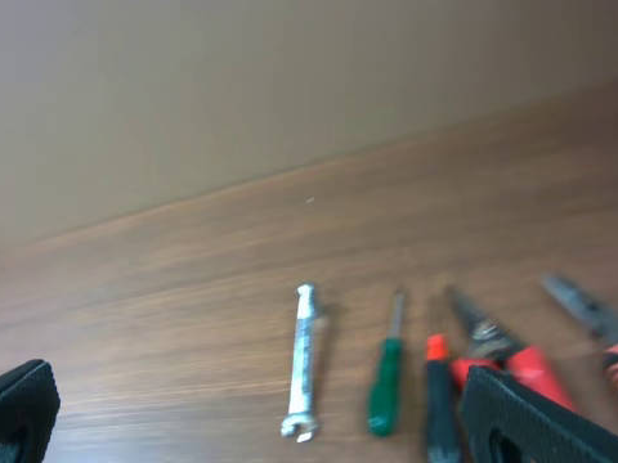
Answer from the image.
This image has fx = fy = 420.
lateral correction for the orange-and-black pliers located at (498,353) ... right
finger-to-red handle located at (527,364) gap ... 9.0 in
the orange-and-black pliers located at (498,353) forward offset from the jaw tips along the tool axis ... 5.5 in
